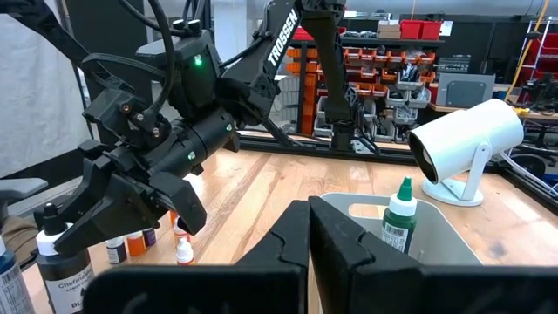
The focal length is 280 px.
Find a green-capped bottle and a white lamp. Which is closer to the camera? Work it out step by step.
Green-capped bottle: at (399, 221), depth ≈ 30.1 cm
White lamp: at (456, 142), depth ≈ 46.7 cm
Compare the depths: 30.1 < 46.7
Answer: green-capped bottle
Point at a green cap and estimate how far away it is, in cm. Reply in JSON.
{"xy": [405, 188], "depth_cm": 29.9}
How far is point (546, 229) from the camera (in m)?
0.437
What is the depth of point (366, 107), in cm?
221.4
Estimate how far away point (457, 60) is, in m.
3.409
